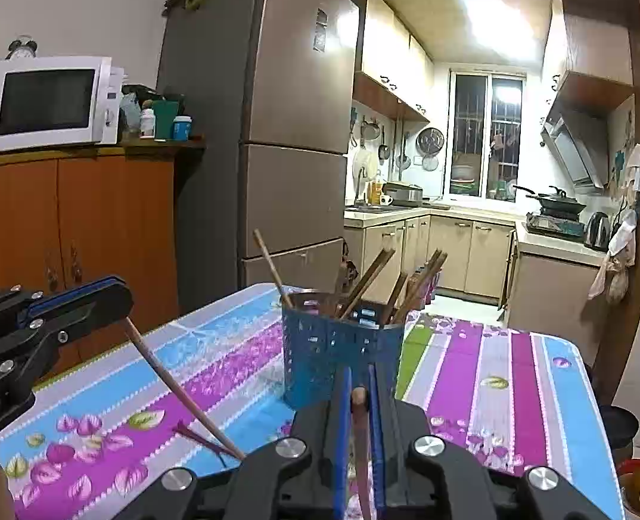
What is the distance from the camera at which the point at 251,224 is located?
1.089 meters

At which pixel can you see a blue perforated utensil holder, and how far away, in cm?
(341, 354), 39.1 cm

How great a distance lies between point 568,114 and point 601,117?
243 mm

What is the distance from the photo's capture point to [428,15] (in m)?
2.226

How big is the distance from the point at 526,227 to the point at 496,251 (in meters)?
0.711

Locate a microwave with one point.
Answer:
(49, 104)

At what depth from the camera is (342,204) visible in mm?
1491

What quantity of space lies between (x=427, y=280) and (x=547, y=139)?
10.688ft

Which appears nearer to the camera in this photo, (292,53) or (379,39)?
(292,53)

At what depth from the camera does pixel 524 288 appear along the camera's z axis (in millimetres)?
1535

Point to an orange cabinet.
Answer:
(55,229)

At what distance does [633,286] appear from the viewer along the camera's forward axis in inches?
42.39

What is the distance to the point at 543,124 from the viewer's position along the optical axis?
245.8 centimetres

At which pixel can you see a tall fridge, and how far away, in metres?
(269, 122), 1.063 metres

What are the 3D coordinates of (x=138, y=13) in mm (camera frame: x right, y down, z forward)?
(-771, -1015, 1112)

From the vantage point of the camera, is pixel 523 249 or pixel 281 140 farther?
pixel 523 249

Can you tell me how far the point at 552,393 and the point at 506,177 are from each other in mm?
3365

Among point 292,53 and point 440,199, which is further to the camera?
point 440,199

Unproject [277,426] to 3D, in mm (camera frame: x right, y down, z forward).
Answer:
(-55, 197, 405)

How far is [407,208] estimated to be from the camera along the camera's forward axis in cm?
289.0

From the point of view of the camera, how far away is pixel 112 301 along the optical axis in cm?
14.7
